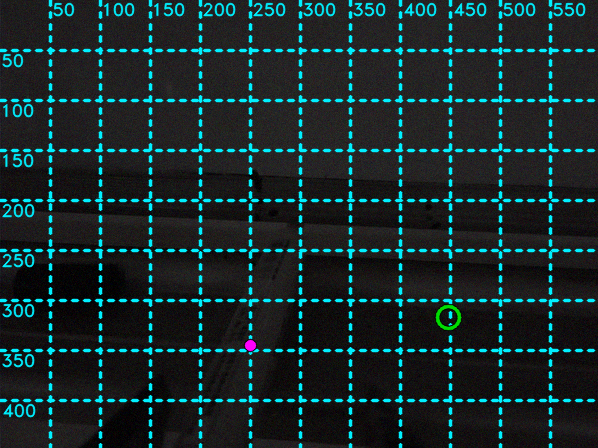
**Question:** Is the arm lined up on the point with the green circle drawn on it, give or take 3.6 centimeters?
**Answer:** No.

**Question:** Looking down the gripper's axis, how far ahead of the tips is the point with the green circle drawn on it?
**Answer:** In the gripper's forward direction, the gap from the tips to the point with the green circle drawn on it measures 4.6 centimeters.

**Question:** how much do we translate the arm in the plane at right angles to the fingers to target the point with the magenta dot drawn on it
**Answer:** The end effector points straight at the point with the magenta dot drawn on it after shifting 0.4 centimeters left and 0.3 centimeters up.

